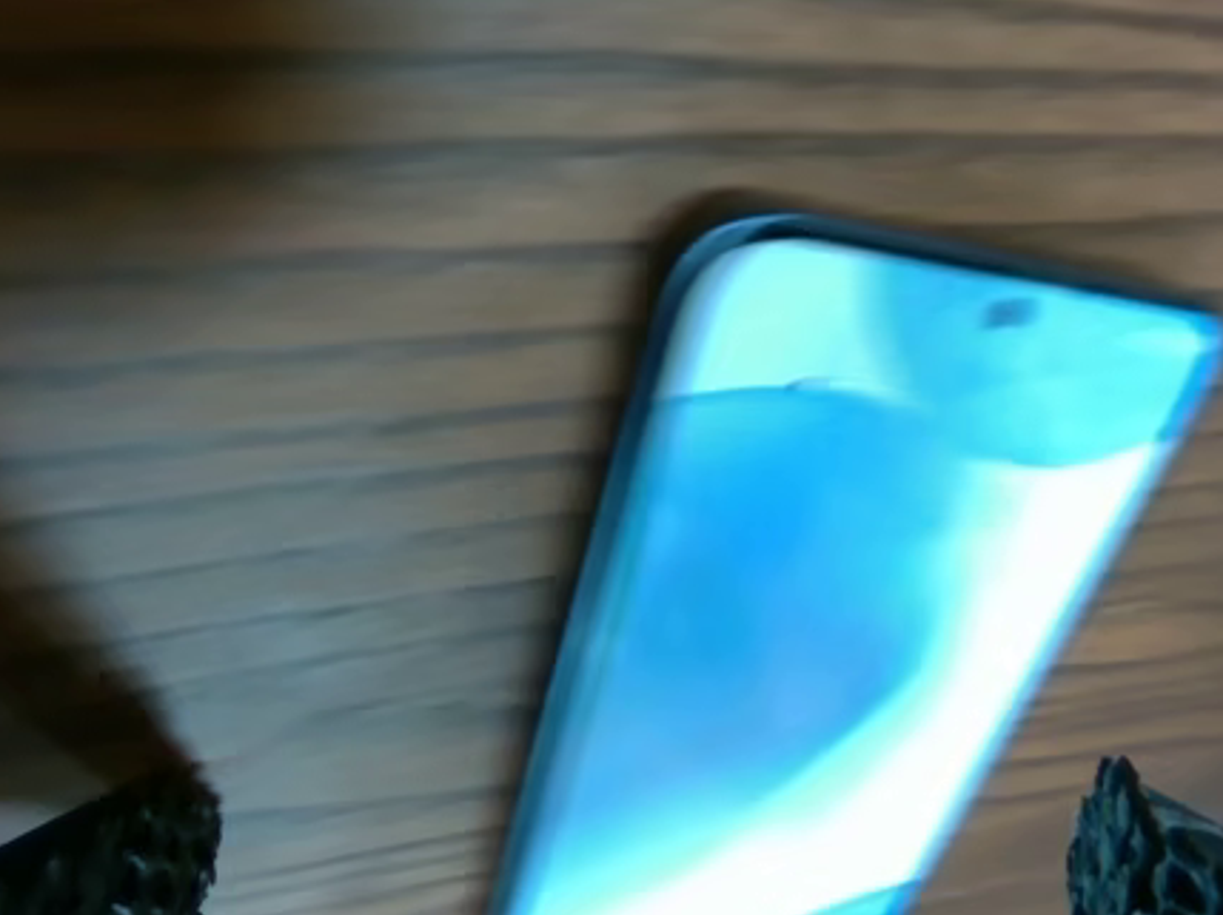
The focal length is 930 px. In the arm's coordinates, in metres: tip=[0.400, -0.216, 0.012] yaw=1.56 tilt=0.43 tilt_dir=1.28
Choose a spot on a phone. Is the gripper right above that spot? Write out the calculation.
Phone: pixel (916, 403)
Spot straight below the gripper: (591, 728)
Offset right in the picture ≈ 0.038 m
Offset up in the picture ≈ 0.035 m
Picture right, in the arm's axes = (cos(yaw), sin(yaw)) = (cos(1.56), sin(1.56)) = (0.011, 1.000)
Picture up, in the arm's axes = (-sin(yaw), cos(yaw)) = (-1.000, 0.011)
Move = offset right * picture right + offset up * picture up = 0.038 * (0.011, 1.000) + 0.035 * (-1.000, 0.011) = (-0.035, 0.038) m
New position = tip + move = (0.400, -0.216) + (-0.035, 0.038) = (0.365, -0.178) m
Distance to move = sqrt((-0.035)^2 + 0.038^2) = 0.052 m
Lined up (within 0.02 m)? 0.052 >= 0.02, so no
